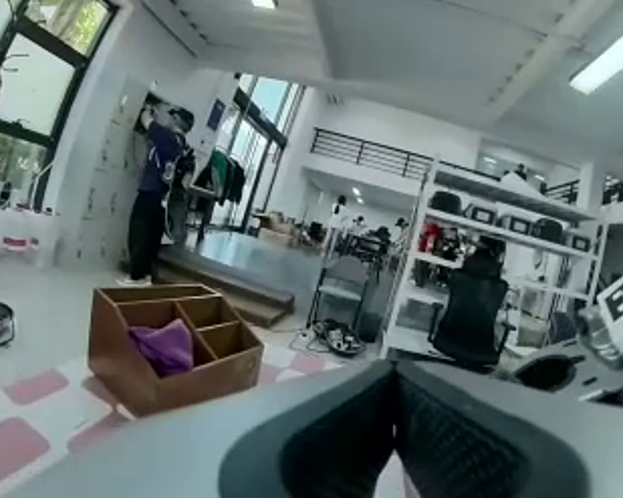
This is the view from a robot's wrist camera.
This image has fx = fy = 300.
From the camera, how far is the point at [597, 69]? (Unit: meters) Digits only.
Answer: 1.22
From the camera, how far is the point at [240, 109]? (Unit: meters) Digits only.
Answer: 5.19
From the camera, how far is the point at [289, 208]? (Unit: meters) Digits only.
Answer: 5.37
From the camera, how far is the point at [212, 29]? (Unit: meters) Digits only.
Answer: 3.20
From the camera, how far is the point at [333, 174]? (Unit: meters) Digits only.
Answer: 4.83
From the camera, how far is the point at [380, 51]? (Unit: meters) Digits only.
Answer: 2.65
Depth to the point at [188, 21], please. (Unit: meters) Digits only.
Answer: 3.11
